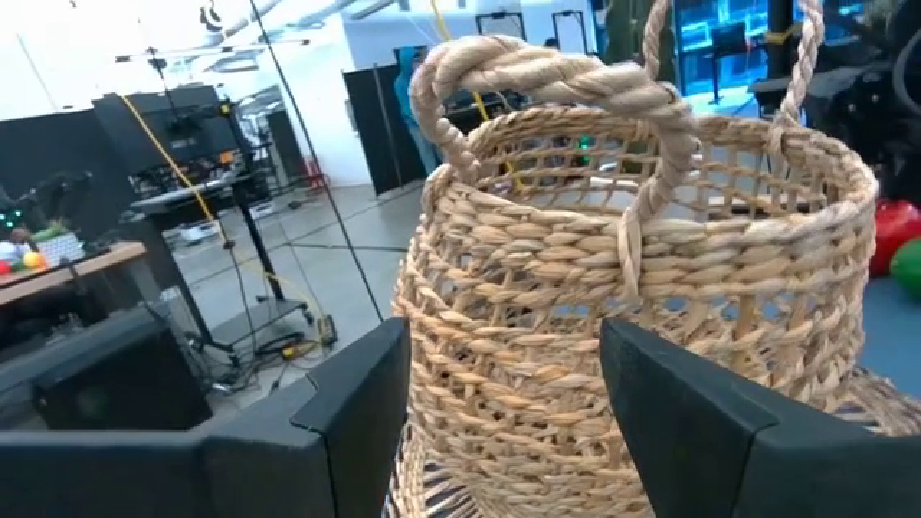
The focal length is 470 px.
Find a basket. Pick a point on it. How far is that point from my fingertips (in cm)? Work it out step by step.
Where the fingertips would meet: at (507, 344), depth ≈ 11.0 cm
Basket: at (727, 261), depth ≈ 18.8 cm
Forward = object depth - fingertip depth = 18.8 - 11.0 = 7.8 cm
Right of the fingertips ≈ 9.7 cm
Down from the fingertips ≈ -2.0 cm
Straight-line distance = √(forward² + right² + down²) = √(7.8² + 9.7² + (-2.0)²) = 12.6 cm
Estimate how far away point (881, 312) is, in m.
0.43
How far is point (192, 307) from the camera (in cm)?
300.3
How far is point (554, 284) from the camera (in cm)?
21.9
